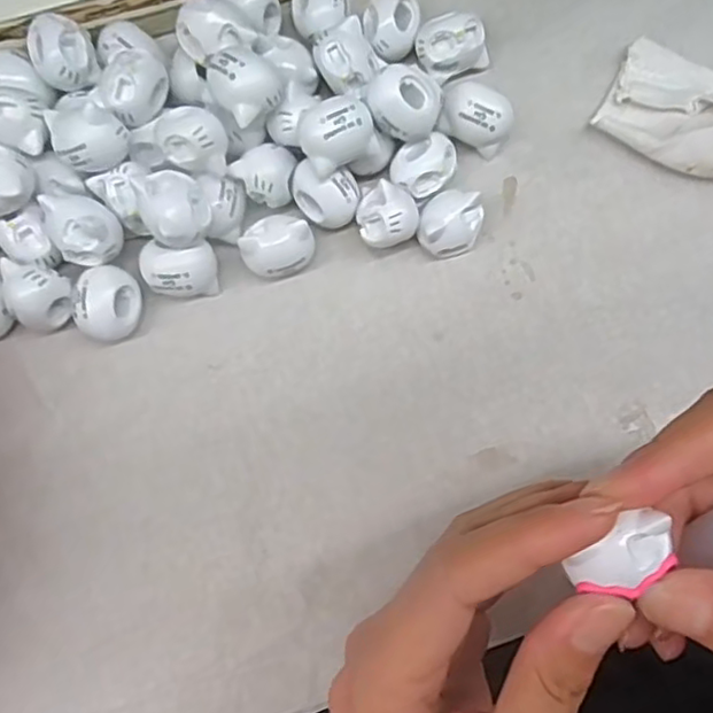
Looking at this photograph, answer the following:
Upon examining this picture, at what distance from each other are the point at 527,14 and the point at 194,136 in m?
0.141

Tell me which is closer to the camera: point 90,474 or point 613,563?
point 613,563

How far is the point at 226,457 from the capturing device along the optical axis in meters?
0.259

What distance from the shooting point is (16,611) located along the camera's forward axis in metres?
0.254

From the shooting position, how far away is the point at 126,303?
25.7cm

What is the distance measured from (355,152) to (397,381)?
81 mm

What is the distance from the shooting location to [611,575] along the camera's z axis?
15.7 cm

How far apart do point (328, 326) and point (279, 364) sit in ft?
0.074

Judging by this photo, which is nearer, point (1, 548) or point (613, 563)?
point (613, 563)

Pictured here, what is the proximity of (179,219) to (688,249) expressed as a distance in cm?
18.3

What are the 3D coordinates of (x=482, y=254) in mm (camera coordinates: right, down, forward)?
(47, -38, 266)

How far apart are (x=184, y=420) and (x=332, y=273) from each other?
7.5 centimetres

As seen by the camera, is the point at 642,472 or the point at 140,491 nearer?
the point at 642,472

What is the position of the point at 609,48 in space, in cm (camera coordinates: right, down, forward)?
(9.9, -12.0, 27.6)

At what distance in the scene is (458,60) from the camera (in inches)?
10.42

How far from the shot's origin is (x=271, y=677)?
24.2cm

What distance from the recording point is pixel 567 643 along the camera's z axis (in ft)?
0.517

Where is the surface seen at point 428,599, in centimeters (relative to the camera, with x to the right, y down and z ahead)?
(1.6, 5.4, 15.6)

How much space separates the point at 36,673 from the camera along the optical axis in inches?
9.78

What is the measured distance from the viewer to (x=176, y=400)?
263 mm

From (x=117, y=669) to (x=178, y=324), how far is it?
0.396ft
